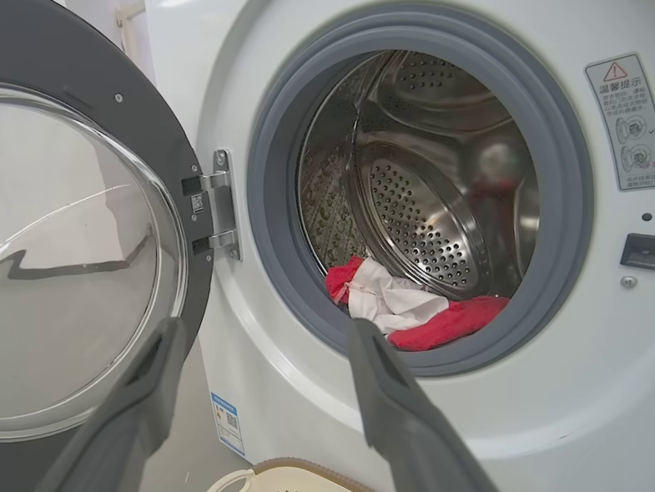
From where this photo was taken, how far away is the spot at (582, 58)? Report lengths in inches. A rough figure will do. Use a full sentence.
The spot at (582, 58) sits 11 inches from the camera.
So how far away from us is the spot at (254, 374) in this picture? Report lengths in inches. A rough figure will do. Use a full sentence.
The distance from the camera to the spot at (254, 374) is 22 inches.
I need to know: is the door hinge at (221, 205) over 11 inches from the camera? (Y/N)
Y
